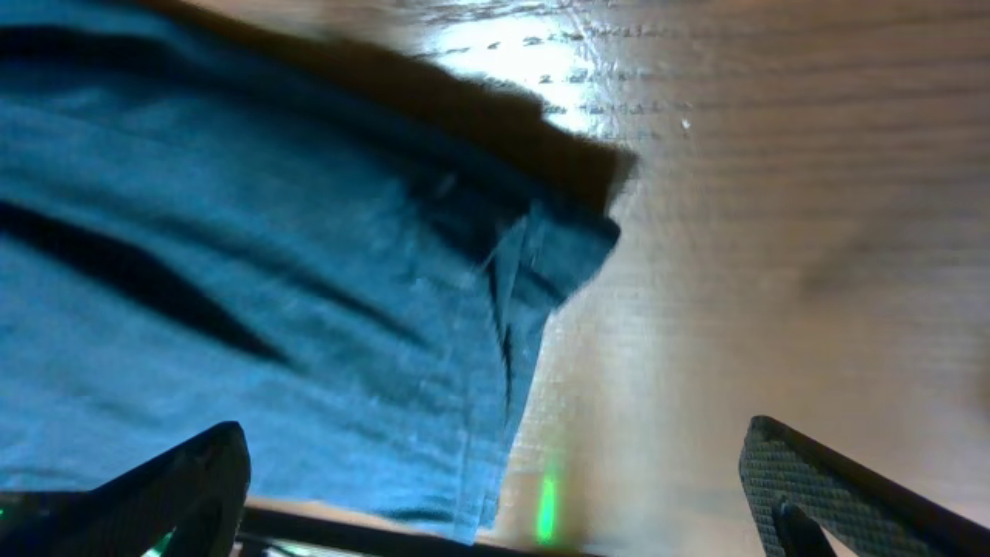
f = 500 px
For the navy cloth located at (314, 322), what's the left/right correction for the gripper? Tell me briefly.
Estimate: 1.8 in left.
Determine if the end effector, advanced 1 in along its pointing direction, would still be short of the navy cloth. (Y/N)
Y
